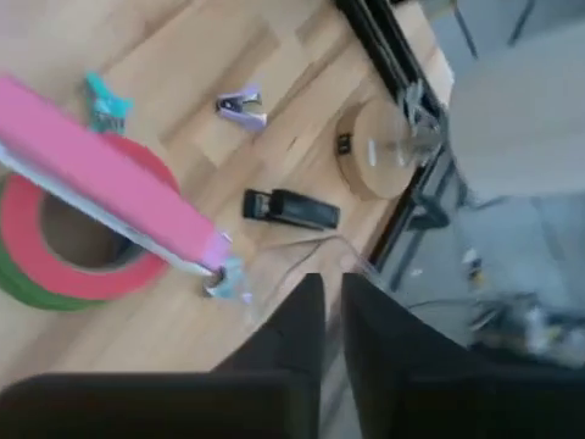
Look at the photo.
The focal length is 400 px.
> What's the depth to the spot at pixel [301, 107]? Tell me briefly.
Estimated at 19.8 in.
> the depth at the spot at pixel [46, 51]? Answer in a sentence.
The depth is 12.9 in.
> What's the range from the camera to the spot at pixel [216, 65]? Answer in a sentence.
I'd say 16.8 in.
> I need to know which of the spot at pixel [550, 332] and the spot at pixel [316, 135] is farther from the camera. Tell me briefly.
the spot at pixel [550, 332]
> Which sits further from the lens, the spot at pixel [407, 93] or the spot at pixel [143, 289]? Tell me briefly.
the spot at pixel [407, 93]
